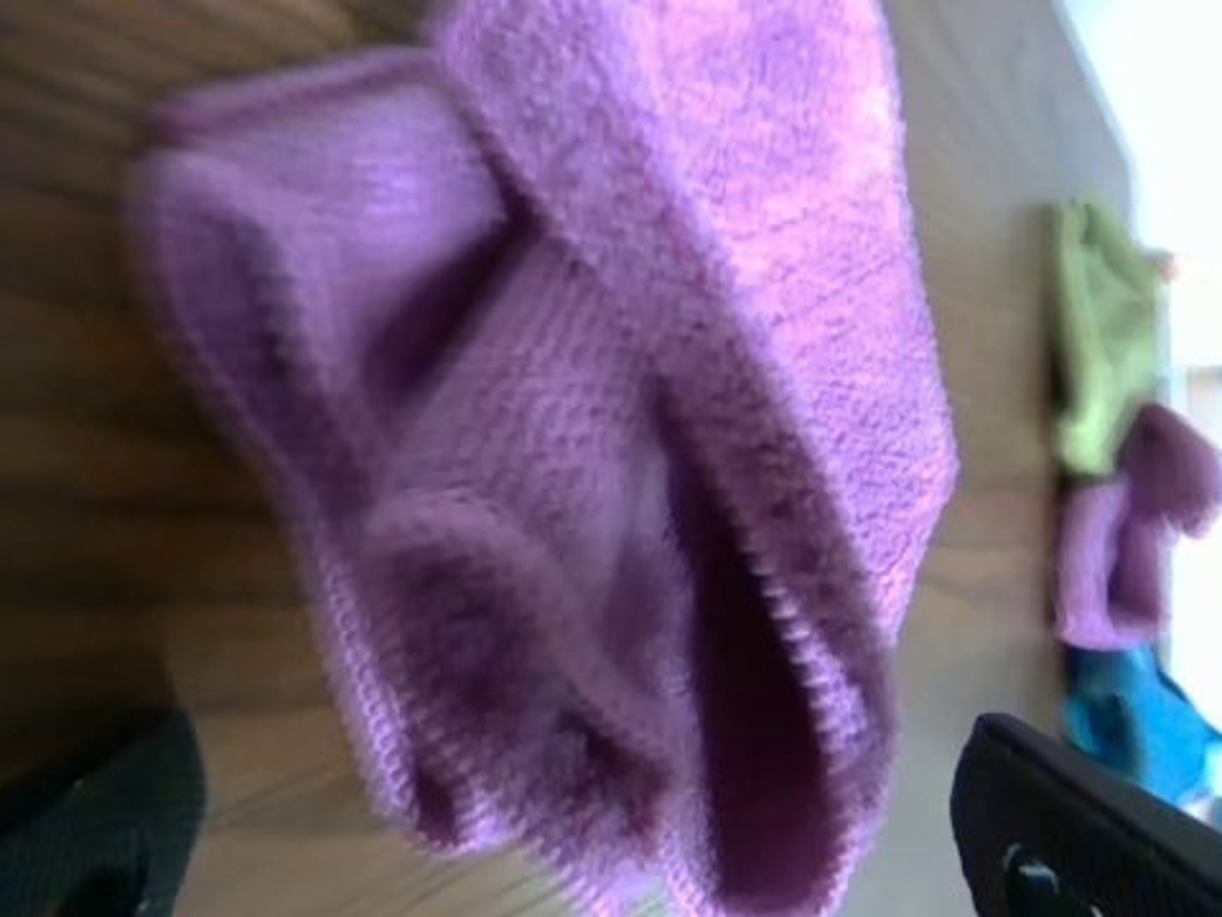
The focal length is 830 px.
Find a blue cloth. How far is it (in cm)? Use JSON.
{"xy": [1136, 727], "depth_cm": 46.9}
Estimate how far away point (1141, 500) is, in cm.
51.7
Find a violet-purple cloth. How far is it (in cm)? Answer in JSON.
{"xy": [525, 243], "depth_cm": 8.9}
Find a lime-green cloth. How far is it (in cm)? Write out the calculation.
Pixel: (1108, 278)
Edges: (1106, 472), (1109, 210)
Apparent size = sqrt((1109 - 1106)^2 + (472 - 210)^2) = 262 px
Physical size ≈ 15.7 cm
Distance = focal length * physical size / apparent size = 830 * 15.7 / 262 = 49.7 cm
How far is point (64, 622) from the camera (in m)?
0.090
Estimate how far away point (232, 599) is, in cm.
10.5
